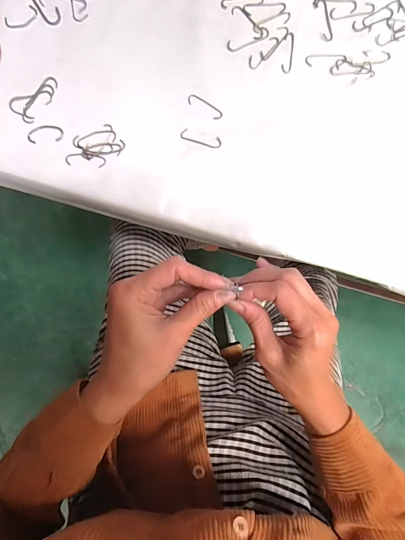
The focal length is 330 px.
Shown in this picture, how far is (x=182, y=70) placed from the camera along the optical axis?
0.339 meters

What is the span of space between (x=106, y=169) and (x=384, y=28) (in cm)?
31.7

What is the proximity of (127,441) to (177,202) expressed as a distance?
256 mm

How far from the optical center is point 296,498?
30.6cm

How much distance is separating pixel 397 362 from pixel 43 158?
1254 millimetres

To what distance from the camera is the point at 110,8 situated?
33.8cm

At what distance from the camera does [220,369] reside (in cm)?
44.1

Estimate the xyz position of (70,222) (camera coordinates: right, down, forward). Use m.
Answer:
(-0.474, -0.170, 1.187)

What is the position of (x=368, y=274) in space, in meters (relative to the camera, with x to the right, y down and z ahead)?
(0.178, 0.005, 0.356)

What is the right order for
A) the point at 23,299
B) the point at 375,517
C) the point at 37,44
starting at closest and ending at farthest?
the point at 375,517 < the point at 37,44 < the point at 23,299

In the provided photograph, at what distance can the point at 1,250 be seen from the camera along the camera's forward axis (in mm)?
1122

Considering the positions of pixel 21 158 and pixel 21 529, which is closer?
pixel 21 529

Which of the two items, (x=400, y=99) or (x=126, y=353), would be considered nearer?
(x=126, y=353)

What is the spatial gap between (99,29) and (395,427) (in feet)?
4.660

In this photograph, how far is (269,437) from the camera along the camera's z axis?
359 mm

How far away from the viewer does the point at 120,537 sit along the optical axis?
0.217 metres

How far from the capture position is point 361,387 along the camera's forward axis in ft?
3.855

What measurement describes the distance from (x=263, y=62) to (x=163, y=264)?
0.249 m

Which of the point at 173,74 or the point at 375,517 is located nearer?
the point at 375,517

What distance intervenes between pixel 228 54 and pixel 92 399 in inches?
13.56

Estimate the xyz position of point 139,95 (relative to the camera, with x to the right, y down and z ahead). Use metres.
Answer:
(-0.064, -0.179, 0.340)

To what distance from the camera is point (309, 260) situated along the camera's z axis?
0.353 m

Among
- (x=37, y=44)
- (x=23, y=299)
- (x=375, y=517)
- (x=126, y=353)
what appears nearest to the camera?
(x=126, y=353)
